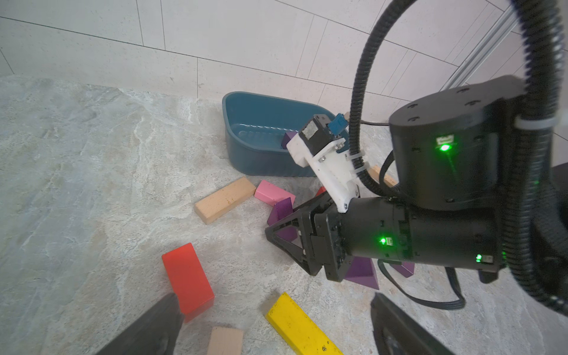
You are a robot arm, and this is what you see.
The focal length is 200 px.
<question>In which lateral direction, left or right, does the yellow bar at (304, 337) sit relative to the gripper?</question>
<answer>right</answer>
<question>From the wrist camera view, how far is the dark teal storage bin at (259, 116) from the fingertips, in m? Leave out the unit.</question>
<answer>0.386</answer>
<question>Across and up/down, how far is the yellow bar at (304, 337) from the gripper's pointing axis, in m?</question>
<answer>right by 0.026, down by 0.135</answer>
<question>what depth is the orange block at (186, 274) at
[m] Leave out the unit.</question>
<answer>0.199</answer>
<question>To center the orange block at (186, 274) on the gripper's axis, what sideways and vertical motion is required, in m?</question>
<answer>left by 0.092, down by 0.080</answer>
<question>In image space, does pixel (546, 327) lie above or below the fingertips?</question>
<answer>below</answer>
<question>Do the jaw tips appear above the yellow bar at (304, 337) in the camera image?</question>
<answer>yes</answer>
